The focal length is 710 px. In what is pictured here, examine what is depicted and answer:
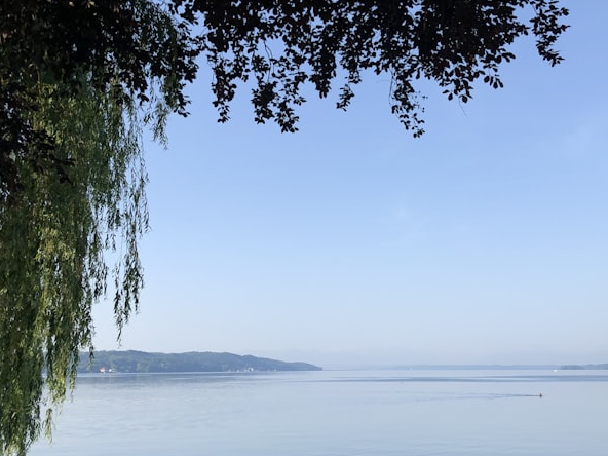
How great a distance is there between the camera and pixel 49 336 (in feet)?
36.3

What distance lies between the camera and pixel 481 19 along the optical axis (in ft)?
19.2

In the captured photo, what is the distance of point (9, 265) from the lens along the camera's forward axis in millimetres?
10591

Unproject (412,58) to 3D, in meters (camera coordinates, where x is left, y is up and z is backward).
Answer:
(-1.09, 1.70, -7.06)

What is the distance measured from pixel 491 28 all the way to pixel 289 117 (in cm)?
237

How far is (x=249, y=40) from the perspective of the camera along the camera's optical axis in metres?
7.13

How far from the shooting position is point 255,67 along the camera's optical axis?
7317 mm

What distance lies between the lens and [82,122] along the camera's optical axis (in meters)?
11.3

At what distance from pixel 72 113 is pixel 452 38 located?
7.01m

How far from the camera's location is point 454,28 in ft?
19.0

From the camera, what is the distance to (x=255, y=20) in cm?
645

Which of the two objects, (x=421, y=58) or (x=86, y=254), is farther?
(x=86, y=254)

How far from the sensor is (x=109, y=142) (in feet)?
38.6

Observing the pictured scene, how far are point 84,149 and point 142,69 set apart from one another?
4309 mm

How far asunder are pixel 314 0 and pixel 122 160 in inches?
256

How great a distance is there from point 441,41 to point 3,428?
28.4 ft

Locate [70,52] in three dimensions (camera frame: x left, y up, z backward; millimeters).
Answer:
(2006, 1509, -6255)

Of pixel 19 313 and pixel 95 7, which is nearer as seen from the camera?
pixel 95 7

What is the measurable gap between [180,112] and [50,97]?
2.66m

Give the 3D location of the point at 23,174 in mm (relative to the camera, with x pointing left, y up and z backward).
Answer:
(4072, 783, -10569)
